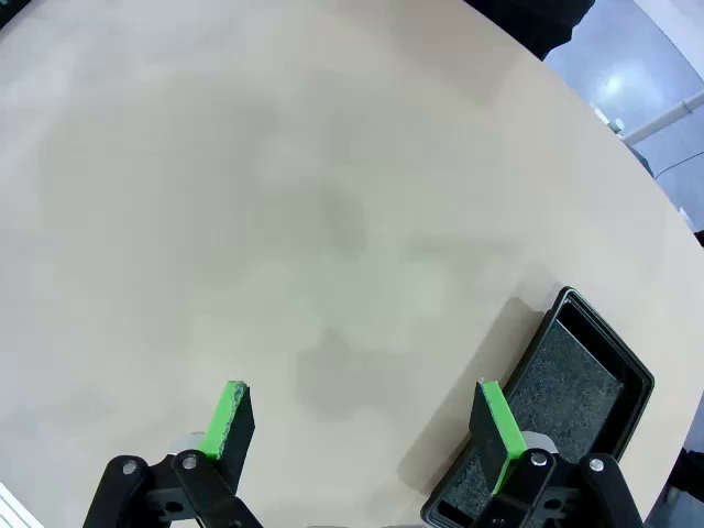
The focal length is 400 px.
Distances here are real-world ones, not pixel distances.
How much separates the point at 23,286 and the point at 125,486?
229 mm

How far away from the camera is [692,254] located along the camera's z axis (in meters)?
0.328

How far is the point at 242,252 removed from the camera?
0.247 metres

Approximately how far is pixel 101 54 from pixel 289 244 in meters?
0.237

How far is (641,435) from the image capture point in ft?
0.924

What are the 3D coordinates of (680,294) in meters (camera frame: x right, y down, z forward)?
(0.344, 0.023, 0.315)

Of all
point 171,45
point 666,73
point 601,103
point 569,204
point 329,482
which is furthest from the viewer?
point 666,73

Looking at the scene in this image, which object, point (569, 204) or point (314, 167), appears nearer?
point (314, 167)

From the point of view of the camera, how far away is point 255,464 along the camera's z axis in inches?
9.01

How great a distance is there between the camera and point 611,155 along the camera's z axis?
1.047 feet

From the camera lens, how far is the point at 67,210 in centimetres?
22.9

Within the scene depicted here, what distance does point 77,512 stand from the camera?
0.646 feet

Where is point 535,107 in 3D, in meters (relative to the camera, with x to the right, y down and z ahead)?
(0.163, -0.148, 0.308)

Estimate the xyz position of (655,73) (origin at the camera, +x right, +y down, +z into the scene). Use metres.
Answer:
(1.622, -1.073, 1.481)

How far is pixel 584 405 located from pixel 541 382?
53 millimetres

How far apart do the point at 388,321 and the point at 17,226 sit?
286mm

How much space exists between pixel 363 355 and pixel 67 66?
1.115ft

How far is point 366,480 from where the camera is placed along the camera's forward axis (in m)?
0.239

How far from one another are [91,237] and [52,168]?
7.2 centimetres

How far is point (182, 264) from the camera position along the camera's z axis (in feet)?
0.785

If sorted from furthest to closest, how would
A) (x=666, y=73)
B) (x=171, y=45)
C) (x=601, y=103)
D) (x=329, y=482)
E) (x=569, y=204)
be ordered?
1. (x=666, y=73)
2. (x=601, y=103)
3. (x=569, y=204)
4. (x=171, y=45)
5. (x=329, y=482)

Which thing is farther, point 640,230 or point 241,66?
point 640,230

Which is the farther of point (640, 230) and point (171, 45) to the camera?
point (640, 230)
